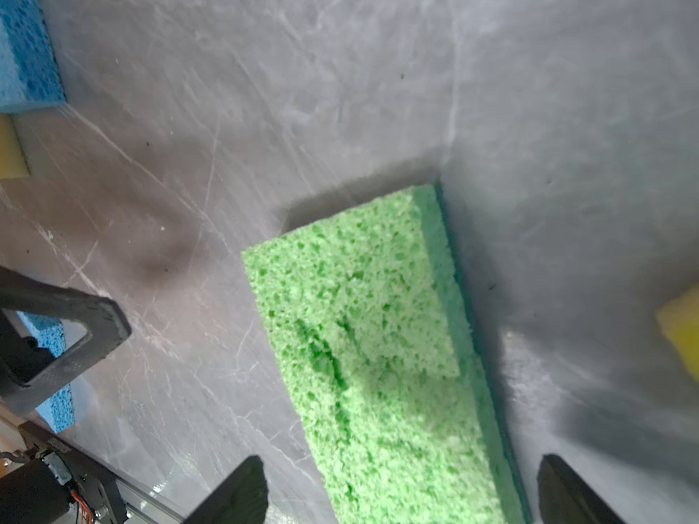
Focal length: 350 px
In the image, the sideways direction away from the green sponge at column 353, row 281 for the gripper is right.
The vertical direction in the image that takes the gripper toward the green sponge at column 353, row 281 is up.
